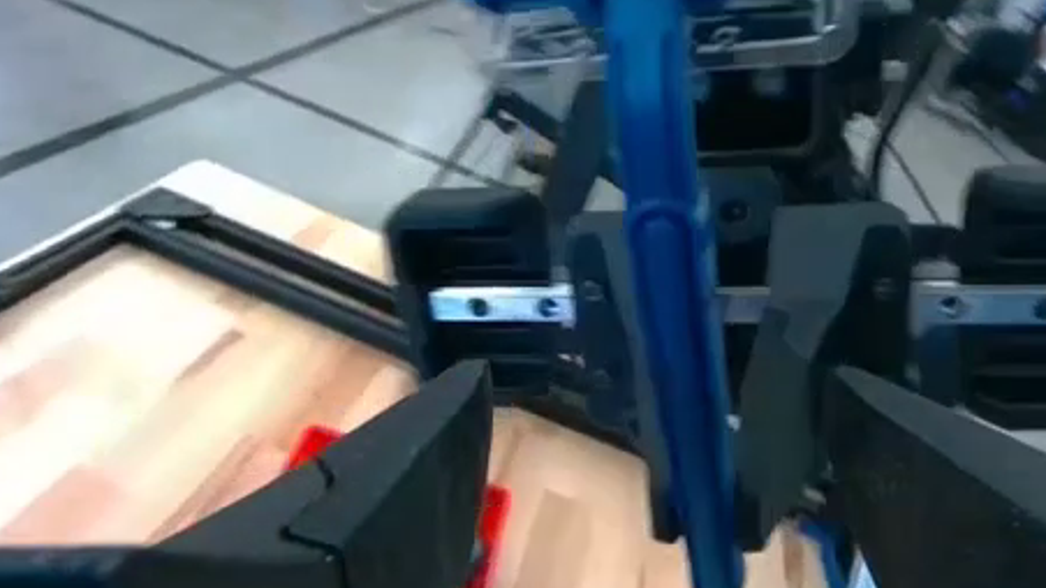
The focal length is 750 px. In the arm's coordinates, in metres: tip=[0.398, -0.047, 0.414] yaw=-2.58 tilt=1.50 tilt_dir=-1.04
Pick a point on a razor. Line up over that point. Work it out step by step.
Razor: pixel (667, 188)
Spot straight below the gripper: (661, 394)
Offset right in the image ≈ -0.013 m
Offset up in the image ≈ 0.002 m
Image right, in the arm's axes = (cos(yaw), sin(yaw)) = (cos(-2.58), sin(-2.58)) = (-0.846, -0.533)
Image up, in the arm's axes = (-sin(yaw), cos(yaw)) = (0.533, -0.846)
Move = offset right × image right + offset up × image up = -0.013 × (-0.846, -0.533) + 0.002 × (0.533, -0.846) = (0.012, 0.005) m
Target = tip + move = (0.398, -0.047) + (0.012, 0.005) = (0.410, -0.042) m
Distance to move = √(0.012² + 0.005²) = 0.013 m
Lined up before the move (within 0.02 m)? 0.013 < 0.02, so yes
